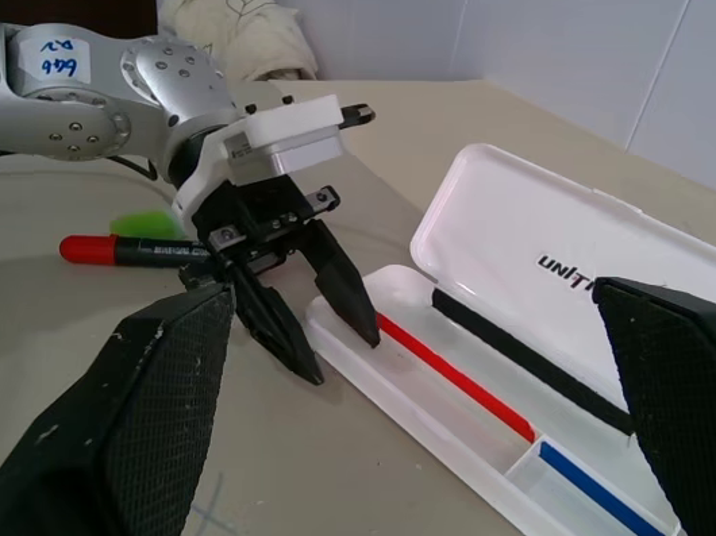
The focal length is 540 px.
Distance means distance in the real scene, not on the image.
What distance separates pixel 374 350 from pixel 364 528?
0.100 metres

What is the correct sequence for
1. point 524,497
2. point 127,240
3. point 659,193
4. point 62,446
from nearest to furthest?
point 62,446 < point 524,497 < point 127,240 < point 659,193

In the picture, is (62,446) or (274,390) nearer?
(62,446)

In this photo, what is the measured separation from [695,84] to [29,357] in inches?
28.87

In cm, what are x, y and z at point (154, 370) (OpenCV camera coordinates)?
(-2.6, 1.3, 6.9)

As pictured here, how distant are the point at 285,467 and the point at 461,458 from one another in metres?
0.081

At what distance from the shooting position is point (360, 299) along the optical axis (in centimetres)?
29.5

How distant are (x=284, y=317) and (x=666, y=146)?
627 mm

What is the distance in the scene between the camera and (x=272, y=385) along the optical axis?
0.920ft

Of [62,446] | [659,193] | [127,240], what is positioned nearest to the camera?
[62,446]

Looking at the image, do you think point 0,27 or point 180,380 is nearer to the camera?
point 180,380

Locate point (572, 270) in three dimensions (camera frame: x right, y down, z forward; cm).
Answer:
(11.7, 0.2, 28.6)

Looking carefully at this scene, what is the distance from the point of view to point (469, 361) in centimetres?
31.2

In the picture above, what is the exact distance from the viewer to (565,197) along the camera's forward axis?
29.0cm

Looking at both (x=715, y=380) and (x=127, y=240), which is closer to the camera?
(x=715, y=380)

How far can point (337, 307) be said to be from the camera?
302mm

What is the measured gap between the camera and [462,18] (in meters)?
0.837

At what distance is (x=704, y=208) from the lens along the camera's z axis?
1.938 feet

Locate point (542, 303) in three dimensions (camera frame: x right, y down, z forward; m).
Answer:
(0.104, 0.020, 0.297)

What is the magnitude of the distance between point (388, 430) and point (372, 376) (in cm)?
2.8

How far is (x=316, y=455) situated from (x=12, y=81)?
0.746ft

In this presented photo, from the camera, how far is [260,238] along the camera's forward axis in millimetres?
270

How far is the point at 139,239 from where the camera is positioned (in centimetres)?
34.1
